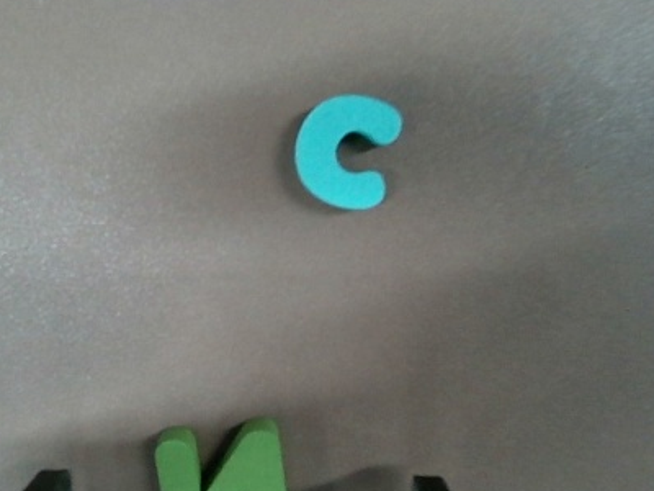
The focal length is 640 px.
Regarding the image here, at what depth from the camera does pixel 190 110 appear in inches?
5.74

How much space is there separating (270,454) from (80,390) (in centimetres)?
4.9

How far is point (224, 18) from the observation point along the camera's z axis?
5.70 inches

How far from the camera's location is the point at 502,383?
0.516 ft

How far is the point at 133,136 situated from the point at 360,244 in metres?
0.059

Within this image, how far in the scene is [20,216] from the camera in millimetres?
145

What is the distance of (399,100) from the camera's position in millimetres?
149

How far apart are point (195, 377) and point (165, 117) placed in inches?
2.45

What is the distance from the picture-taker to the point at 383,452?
15.7cm

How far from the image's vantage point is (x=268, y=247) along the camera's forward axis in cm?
15.0

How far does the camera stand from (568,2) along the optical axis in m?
0.150

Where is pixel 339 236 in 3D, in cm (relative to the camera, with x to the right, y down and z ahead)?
(0.3, -0.2, 15.1)

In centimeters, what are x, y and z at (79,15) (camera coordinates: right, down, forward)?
(-5.6, -5.2, 14.2)

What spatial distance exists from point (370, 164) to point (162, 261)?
0.054 metres

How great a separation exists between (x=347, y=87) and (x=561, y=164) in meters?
0.053

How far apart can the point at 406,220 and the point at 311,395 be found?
48 mm

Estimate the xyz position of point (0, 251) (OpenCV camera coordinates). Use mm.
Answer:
(-78, 1, 145)

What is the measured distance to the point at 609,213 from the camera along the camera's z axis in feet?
0.509
